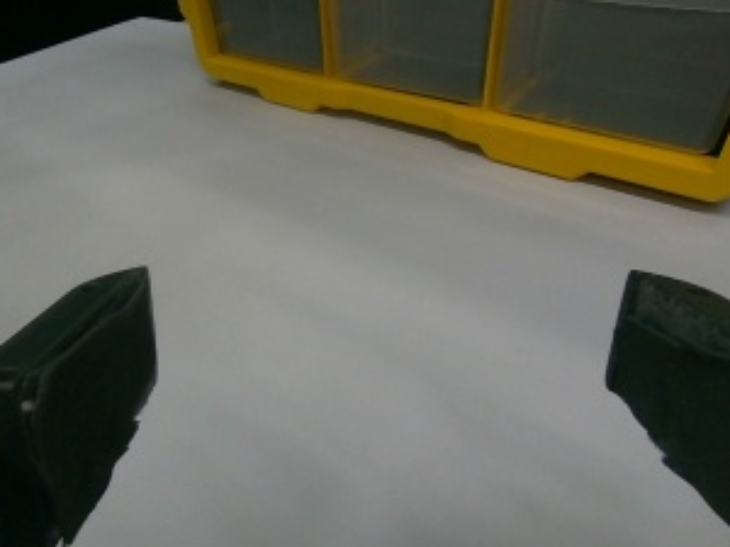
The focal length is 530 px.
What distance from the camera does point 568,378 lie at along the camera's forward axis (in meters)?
0.198

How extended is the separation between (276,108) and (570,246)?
0.827 feet

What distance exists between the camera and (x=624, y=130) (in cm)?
28.0

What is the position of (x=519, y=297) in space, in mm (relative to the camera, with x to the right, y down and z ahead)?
(66, 10, 232)

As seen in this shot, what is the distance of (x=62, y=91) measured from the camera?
0.469m

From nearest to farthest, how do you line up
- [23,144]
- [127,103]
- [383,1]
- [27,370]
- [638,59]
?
[27,370] → [638,59] → [383,1] → [23,144] → [127,103]

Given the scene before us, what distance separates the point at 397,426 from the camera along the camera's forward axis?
18.4 cm

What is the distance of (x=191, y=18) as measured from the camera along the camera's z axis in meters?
0.416

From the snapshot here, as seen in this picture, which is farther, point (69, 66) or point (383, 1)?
point (69, 66)

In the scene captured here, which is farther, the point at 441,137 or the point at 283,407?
the point at 441,137

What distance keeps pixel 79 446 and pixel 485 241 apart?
222 mm

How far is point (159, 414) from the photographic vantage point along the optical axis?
0.622ft

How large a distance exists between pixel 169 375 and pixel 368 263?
0.103 meters

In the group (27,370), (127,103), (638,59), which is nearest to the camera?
(27,370)

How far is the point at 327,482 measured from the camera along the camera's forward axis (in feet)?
0.554

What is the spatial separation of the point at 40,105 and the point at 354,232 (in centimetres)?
35.0

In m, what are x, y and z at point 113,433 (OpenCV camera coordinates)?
(-0.037, 0.024, 0.075)

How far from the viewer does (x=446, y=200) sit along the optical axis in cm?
29.4

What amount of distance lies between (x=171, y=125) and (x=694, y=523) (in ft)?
1.262

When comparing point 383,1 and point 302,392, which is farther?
point 383,1

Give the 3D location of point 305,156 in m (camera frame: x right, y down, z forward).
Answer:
(-0.039, -0.076, 0.342)

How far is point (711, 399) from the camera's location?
72 millimetres

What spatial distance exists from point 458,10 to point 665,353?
10.67 inches
